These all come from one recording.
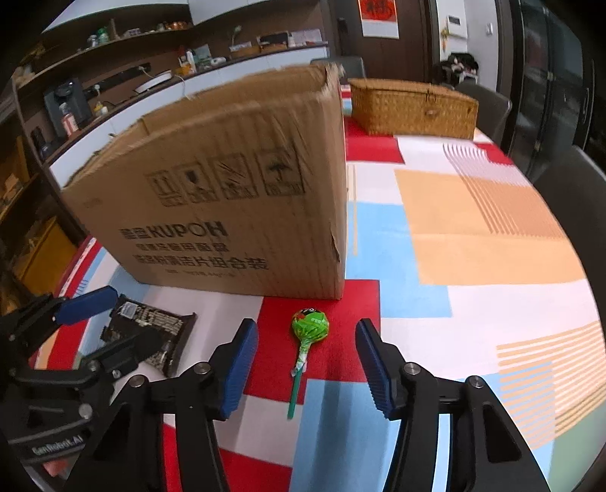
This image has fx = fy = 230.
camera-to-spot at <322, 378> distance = 14 cm
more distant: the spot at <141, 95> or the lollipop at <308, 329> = The spot at <141, 95>
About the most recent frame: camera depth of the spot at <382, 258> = 20 cm
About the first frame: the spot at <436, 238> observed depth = 20 cm
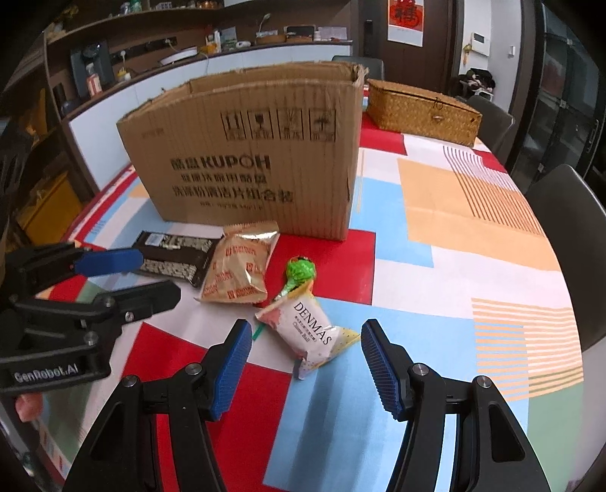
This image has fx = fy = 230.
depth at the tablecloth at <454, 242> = 22 cm
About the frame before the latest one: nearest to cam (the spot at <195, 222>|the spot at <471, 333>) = The spot at <195, 222>
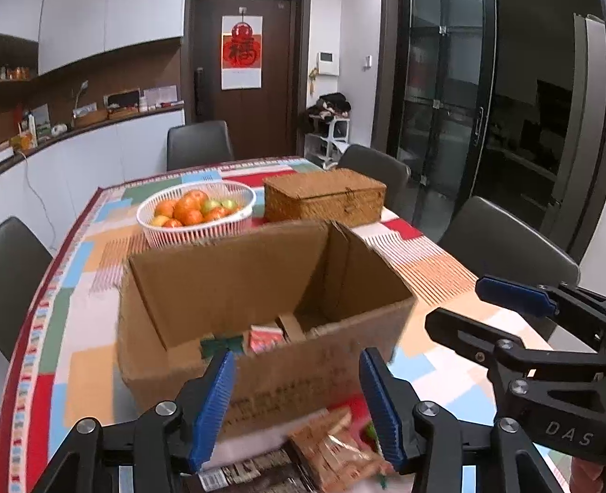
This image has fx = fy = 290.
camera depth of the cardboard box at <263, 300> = 34 cm
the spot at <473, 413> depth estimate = 25 cm
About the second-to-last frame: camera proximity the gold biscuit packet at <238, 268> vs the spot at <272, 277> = The gold biscuit packet at <238, 268>
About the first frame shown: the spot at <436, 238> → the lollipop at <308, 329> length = 15 cm
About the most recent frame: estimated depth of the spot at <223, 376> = 10 cm
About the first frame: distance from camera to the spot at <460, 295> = 16 cm
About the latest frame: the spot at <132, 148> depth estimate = 154 cm
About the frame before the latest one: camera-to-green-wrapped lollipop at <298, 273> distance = 18 cm
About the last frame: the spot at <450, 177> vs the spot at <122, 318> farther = The spot at <450, 177>
